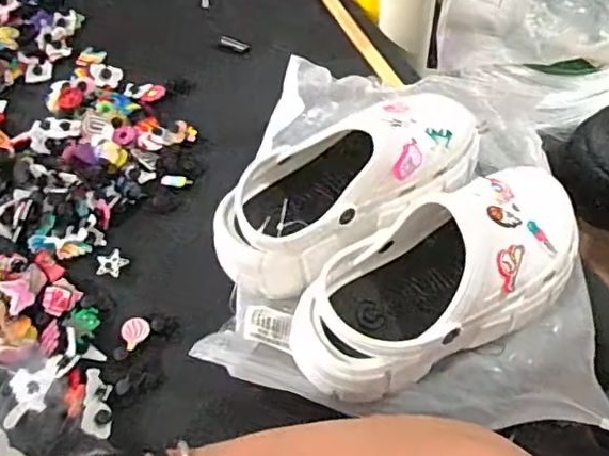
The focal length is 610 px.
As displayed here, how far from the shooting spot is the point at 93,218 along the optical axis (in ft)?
1.86

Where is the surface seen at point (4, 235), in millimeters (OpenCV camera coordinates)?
(-268, 7, 545)

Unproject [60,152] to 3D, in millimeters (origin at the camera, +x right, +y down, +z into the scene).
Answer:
(-242, -74, 605)

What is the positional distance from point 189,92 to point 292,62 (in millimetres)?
145

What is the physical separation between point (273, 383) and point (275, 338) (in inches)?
1.42

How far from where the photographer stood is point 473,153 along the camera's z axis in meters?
0.56

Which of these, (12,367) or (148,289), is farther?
(148,289)

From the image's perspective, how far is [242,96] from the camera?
0.68m

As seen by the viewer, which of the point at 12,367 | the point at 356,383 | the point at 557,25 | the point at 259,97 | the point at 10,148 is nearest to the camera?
the point at 356,383

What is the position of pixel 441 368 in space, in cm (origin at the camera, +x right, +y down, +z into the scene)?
(10.8, 11.1, 48.7)

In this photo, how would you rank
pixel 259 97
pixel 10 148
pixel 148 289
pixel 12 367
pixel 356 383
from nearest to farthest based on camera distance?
1. pixel 356 383
2. pixel 12 367
3. pixel 148 289
4. pixel 10 148
5. pixel 259 97

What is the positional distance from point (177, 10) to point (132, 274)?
368mm

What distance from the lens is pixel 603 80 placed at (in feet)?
2.74

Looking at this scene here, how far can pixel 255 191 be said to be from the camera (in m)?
0.53

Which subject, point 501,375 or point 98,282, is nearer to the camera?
point 501,375

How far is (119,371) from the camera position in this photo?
1.624ft

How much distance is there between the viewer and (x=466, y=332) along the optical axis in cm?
45.7

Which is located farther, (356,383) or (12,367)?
(12,367)

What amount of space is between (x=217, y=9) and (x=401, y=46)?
23.0 cm

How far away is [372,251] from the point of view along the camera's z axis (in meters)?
0.47

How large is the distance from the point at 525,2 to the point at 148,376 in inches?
28.79

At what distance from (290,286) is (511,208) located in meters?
0.18

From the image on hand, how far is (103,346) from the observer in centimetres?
50.4
